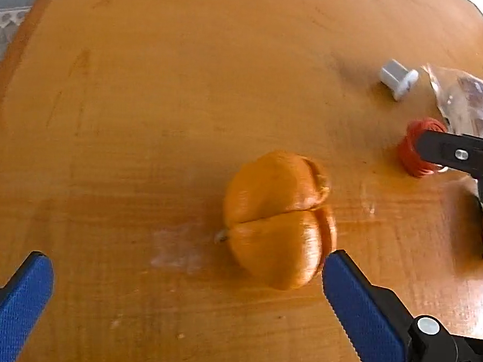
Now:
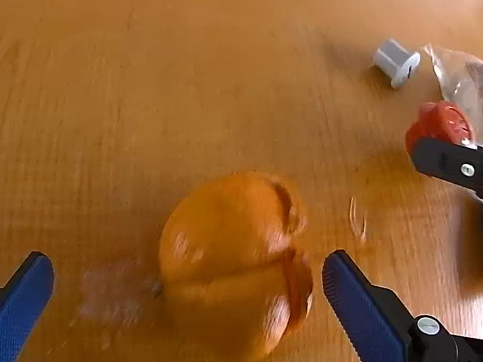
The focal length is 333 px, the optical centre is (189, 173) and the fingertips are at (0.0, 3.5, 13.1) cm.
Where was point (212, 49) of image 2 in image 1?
[249, 65]
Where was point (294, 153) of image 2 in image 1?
[316, 147]
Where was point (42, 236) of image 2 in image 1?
[120, 203]
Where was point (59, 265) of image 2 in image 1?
[134, 227]
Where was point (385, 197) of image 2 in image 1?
[389, 185]
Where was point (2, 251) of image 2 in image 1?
[84, 215]
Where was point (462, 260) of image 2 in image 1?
[457, 238]
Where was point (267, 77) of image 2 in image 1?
[293, 88]
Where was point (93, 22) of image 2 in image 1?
[152, 38]
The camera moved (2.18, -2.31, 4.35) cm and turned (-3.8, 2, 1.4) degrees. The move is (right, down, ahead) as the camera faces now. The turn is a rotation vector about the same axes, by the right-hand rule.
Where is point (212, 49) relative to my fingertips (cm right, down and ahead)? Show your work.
Same point in image 1: (249, 65)
Lens distortion: too large to triangulate
Depth ≈ 19.8 cm
Right of the camera ≈ 1.4 cm
Down from the camera ≈ -7.7 cm
From the fingertips = (right, down, depth) - fingertips = (1.4, -7.7, 19.8) - (0.0, 3.5, 13.1) = (1.4, -11.2, 6.7) cm
Would closing now pinch that exact spot? no
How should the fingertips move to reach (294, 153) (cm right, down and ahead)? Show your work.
Same point in image 1: (316, 147)
Lens distortion: small
Without the rotation = (316, 147) rotated by (3.8, -2, -1.4) degrees = (303, 122)
Parallax in y = 122 - 153 = -31 px
Pixels from centre = 122 - 173 = -51 px
Depth = (focal length × move down - pixels from centre × move ahead) / parallax = (333 × (-2.31) - (-51) × 4.35) / (-31) = (-769.23 - (-221.85)) / (-31) = -547.38 / (-31) = 17.7 cm
Right of the camera ≈ 5.7 cm
Down from the camera ≈ -1.1 cm
From the fingertips = (right, down, depth) - fingertips = (5.7, -1.1, 17.7) - (0.0, 3.5, 13.1) = (5.7, -4.6, 4.6) cm
Would closing now pinch that exact spot? no
